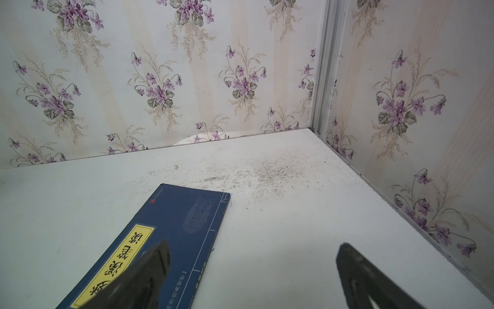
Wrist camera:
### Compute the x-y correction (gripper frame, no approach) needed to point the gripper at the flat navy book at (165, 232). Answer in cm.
11.6 cm to the left and 11.2 cm down.

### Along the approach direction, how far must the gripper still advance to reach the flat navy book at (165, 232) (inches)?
4.2 in.

